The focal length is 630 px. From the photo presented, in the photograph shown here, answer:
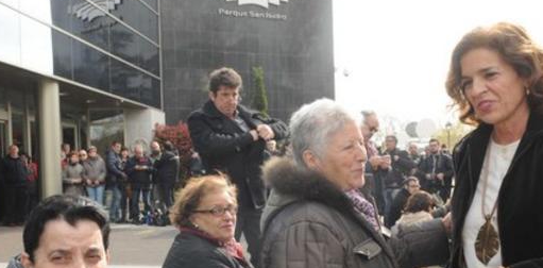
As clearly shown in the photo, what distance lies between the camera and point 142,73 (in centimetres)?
2505

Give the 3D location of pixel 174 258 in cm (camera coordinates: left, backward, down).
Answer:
(57, -376, 74)

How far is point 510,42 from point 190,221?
2.34m

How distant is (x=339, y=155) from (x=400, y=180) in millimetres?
10687

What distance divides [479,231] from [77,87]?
16480 mm

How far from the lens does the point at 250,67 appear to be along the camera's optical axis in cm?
3518

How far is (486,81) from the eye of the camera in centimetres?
228

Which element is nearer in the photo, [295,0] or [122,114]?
[122,114]

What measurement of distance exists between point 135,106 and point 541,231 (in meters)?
24.0

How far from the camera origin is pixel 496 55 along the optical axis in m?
2.27

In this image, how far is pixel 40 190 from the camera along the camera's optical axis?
16033 millimetres

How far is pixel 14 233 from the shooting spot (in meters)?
12.9

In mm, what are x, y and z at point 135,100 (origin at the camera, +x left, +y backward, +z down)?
(5228, -24120, -1286)

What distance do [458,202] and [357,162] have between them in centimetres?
43

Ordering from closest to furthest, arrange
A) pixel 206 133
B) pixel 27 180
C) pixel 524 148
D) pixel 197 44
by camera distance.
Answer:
1. pixel 524 148
2. pixel 206 133
3. pixel 27 180
4. pixel 197 44

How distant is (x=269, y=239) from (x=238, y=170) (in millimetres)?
2651

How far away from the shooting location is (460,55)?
2385mm

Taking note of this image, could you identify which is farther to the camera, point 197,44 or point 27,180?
point 197,44

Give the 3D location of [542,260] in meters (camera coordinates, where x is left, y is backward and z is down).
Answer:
(-0.86, -2.04, 0.40)

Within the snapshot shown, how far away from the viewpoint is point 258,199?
505 centimetres

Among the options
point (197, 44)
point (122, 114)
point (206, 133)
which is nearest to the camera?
point (206, 133)

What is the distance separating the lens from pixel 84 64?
17.7 m
